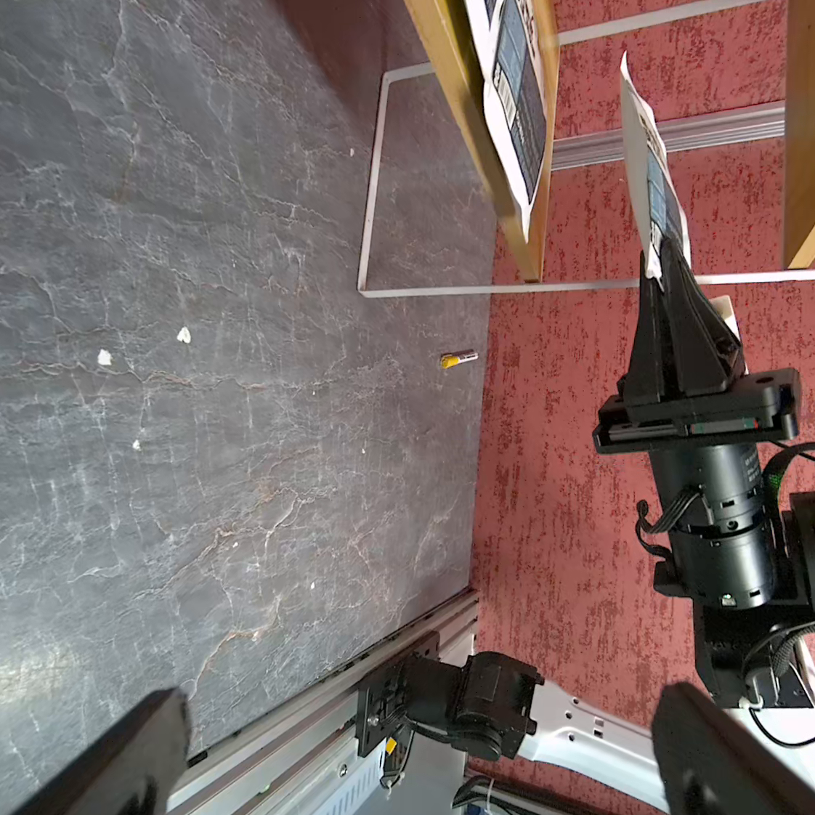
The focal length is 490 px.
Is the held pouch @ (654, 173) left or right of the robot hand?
Easy: right.
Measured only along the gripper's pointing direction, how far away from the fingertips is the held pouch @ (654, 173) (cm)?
22.9 cm more.
